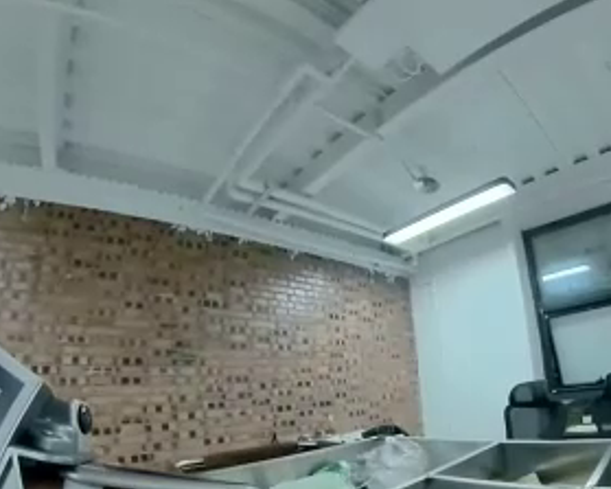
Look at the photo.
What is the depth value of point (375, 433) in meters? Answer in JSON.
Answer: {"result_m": 2.2}
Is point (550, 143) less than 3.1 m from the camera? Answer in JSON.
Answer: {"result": true}
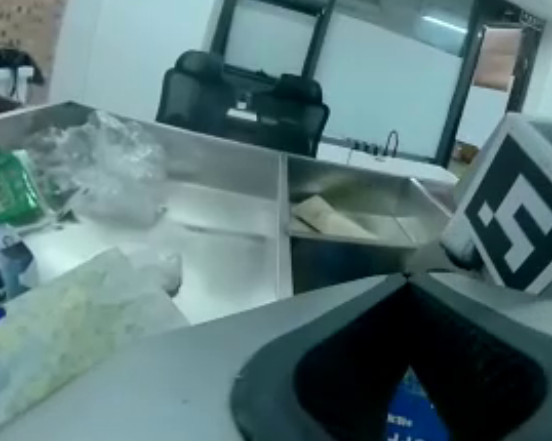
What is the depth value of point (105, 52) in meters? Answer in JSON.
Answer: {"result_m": 2.4}
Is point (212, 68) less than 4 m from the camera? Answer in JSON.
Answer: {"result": true}
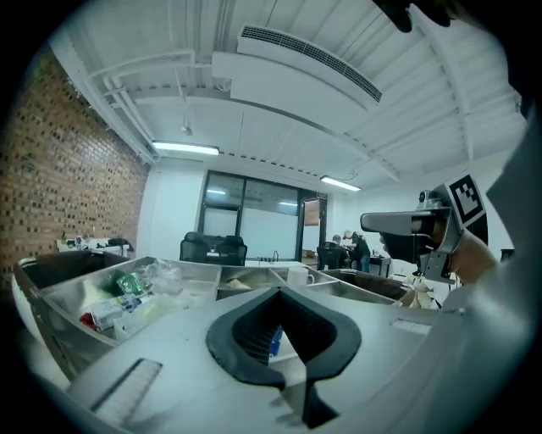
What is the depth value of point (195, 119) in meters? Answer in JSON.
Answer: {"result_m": 1.5}
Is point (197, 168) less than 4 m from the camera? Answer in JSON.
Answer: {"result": true}
